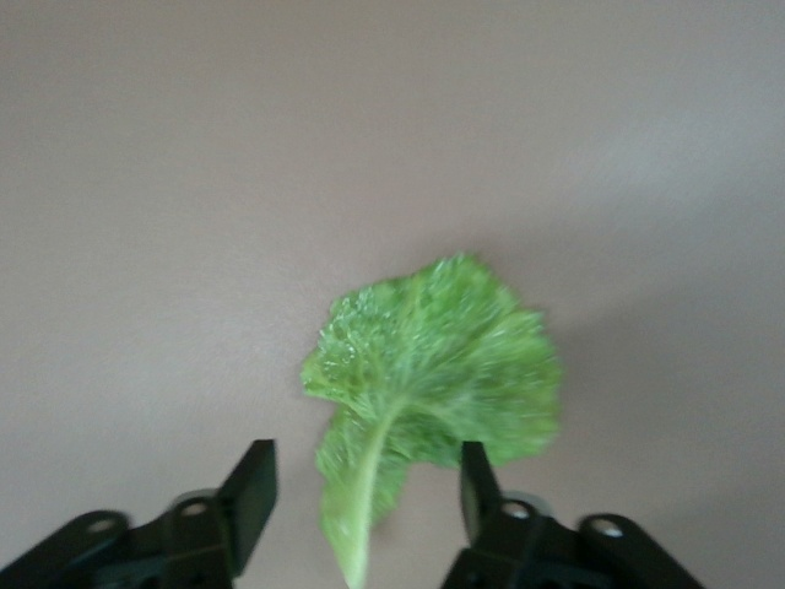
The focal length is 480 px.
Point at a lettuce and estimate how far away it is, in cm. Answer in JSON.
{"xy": [432, 361], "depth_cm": 25.1}
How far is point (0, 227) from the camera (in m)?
0.273
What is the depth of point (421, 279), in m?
0.256
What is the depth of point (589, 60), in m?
0.256
